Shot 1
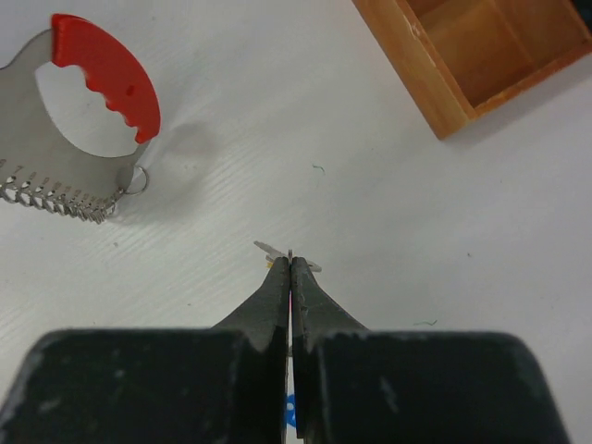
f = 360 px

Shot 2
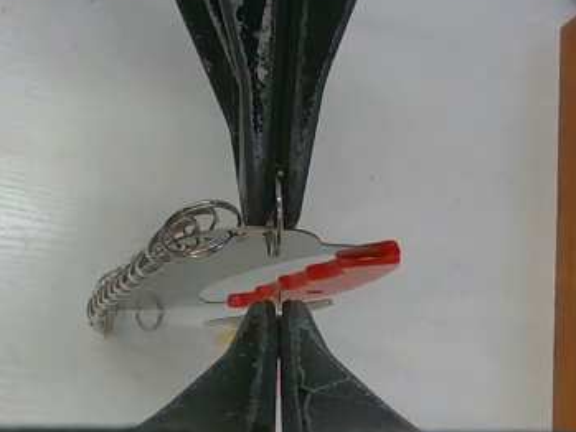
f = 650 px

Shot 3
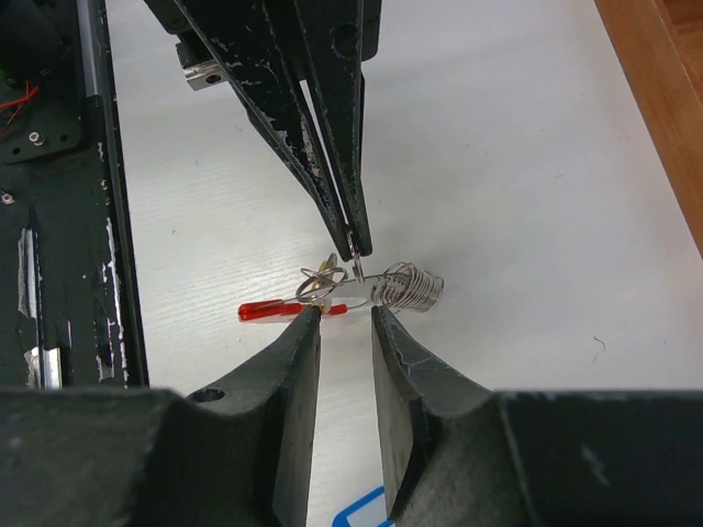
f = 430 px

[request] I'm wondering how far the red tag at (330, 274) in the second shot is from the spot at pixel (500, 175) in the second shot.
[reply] 23.7cm
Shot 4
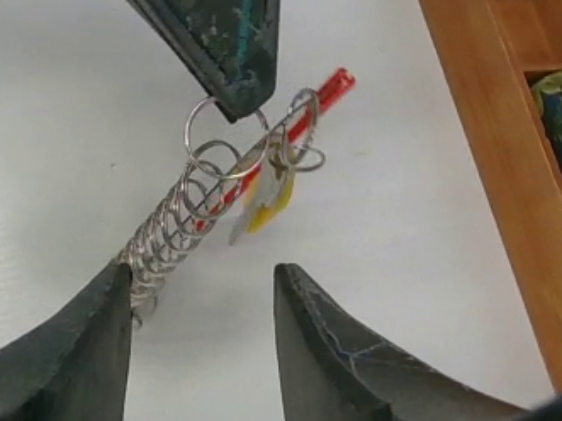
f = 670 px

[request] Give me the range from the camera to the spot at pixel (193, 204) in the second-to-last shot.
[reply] 32.9cm
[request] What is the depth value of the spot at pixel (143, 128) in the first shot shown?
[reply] 22.5cm
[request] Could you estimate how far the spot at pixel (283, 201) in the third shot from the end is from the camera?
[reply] 15.8cm
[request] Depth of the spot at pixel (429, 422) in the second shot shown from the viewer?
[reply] 34.4cm
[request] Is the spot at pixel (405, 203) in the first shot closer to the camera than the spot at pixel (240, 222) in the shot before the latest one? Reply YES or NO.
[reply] YES
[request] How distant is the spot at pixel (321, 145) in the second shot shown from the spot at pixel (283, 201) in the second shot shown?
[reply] 21.1cm
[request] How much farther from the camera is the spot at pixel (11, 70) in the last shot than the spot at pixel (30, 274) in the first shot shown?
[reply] 4.1cm
